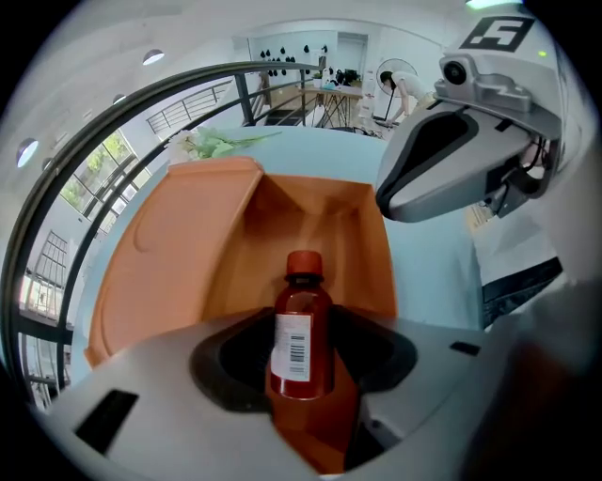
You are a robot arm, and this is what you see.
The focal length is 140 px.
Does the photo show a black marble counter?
no
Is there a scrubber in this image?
no
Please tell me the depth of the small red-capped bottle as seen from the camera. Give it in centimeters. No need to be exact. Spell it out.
seven centimetres
